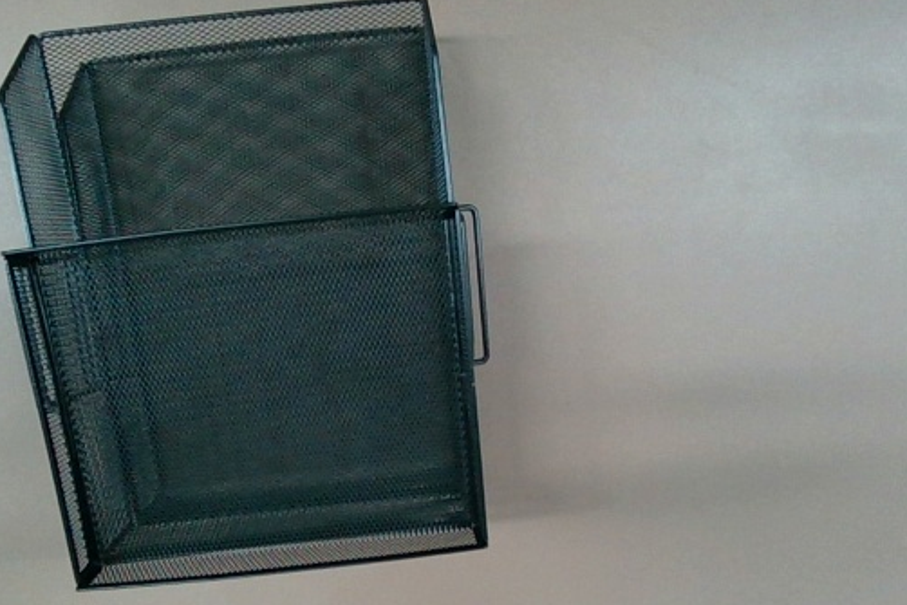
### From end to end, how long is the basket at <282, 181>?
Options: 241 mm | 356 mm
356 mm

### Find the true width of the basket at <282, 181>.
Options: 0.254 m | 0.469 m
0.254 m

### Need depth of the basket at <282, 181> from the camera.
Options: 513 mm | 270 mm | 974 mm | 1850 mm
513 mm

